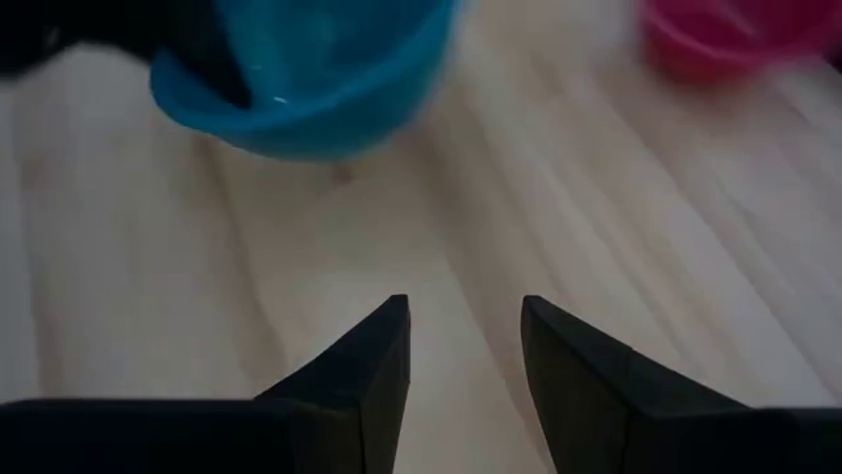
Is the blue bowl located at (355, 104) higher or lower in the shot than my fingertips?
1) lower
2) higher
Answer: 2) higher
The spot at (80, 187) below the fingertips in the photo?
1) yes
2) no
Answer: 2) no
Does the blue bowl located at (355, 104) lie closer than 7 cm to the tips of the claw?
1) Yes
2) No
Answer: 2) No
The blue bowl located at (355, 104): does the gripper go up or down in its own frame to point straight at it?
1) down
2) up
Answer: 2) up
